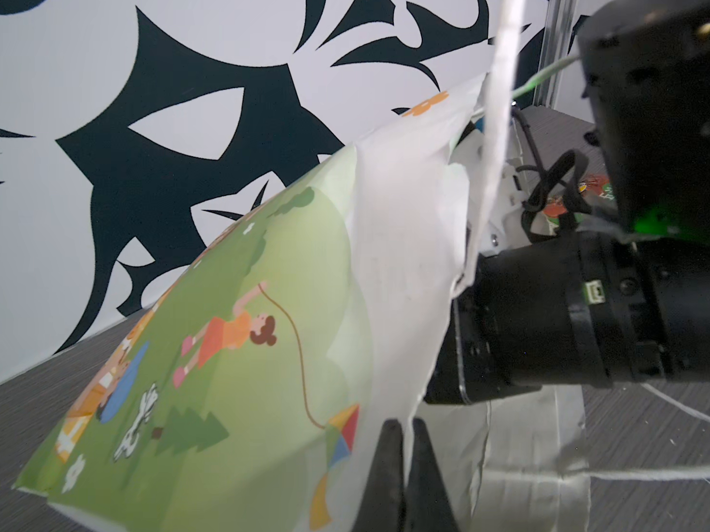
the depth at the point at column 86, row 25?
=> approx. 305 millimeters
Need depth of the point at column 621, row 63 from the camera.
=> approx. 62 millimeters
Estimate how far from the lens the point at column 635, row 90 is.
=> approx. 63 millimeters
